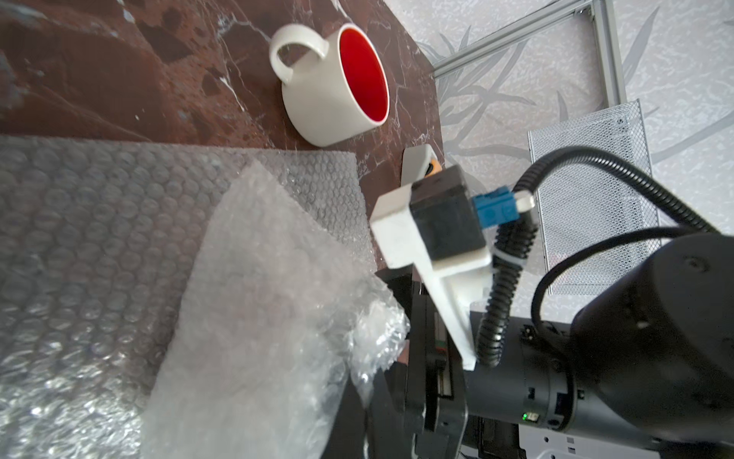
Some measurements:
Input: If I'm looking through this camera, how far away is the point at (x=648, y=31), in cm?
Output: 53.2 cm
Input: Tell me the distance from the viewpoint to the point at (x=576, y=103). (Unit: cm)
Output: 61.3 cm
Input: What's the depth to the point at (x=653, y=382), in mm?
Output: 92 mm
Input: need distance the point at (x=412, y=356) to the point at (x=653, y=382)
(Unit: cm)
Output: 9.0 cm
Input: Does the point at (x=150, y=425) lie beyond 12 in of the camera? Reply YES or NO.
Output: NO
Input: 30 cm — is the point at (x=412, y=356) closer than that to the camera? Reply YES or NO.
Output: YES
